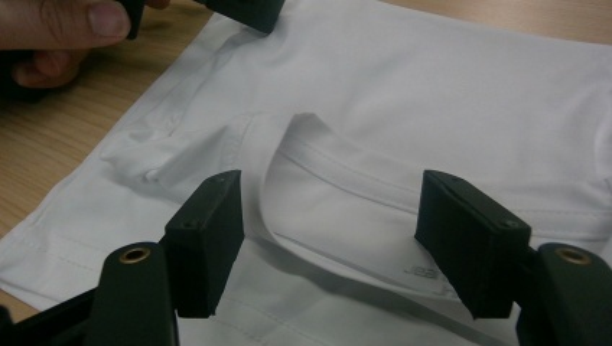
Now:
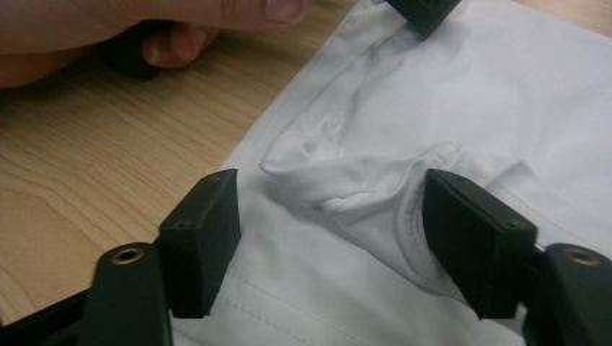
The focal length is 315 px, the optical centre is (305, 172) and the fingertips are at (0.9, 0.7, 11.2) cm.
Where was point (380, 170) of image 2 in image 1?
[196, 143]
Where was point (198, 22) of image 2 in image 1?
[38, 47]
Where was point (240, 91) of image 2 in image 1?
[110, 100]
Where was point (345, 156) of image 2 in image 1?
[176, 137]
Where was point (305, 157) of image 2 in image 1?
[129, 142]
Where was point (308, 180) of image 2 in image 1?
[129, 158]
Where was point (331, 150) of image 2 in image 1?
[166, 135]
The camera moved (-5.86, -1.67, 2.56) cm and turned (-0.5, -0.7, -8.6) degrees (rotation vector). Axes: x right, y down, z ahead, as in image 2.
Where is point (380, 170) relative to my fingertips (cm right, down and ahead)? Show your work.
Same point in image 1: (196, 143)
Lens distortion: small
Corrected for the turn = (196, 143) rotated by (0.5, 0.7, 8.6) degrees = (206, 125)
Disparity in x = 206 - 380 = -174 px
Pixels from centre = 206 - 305 = -99 px
Depth = (focal length * move right - pixels from centre * move ahead) / disparity = (315 * (-5.86) - (-99) * 2.56) / (-174) = (-1845.9 - (-253.44)) / (-174) = -1592.46 / (-174) = 9.2 cm
Right of the camera = (x - centre x) * depth / focal length = (380 - 305) * 9.2 / 315 = 2.2 cm
Down from the camera = (y - centre y) * depth / focal length = (170 - 172) * 9.2 / 315 = -0.1 cm
Offset = (right, down, depth) - fingertips = (2.2, -0.1, 9.2) - (0.9, 0.7, 11.2) = (1.3, -0.8, -2.0) cm
Between the fingers? maybe
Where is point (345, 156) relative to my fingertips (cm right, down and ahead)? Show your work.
Same point in image 1: (176, 137)
Lens distortion: small
Corrected for the turn = (176, 137) rotated by (0.5, 0.7, 8.6) degrees = (187, 116)
Disparity in x = 187 - 345 = -158 px
Pixels from centre = 187 - 305 = -118 px
Depth = (focal length * move right - pixels from centre * move ahead) / disparity = (315 * (-5.86) - (-118) * 2.56) / (-158) = (-1845.9 - (-302.08)) / (-158) = -1543.82 / (-158) = 9.8 cm
Right of the camera = (x - centre x) * depth / focal length = (345 - 305) * 9.8 / 315 = 1.2 cm
Down from the camera = (y - centre y) * depth / focal length = (156 - 172) * 9.8 / 315 = -0.5 cm
Offset = (right, down, depth) - fingertips = (1.2, -0.5, 9.8) - (0.9, 0.7, 11.2) = (0.3, -1.2, -1.4) cm
Between the fingers? maybe
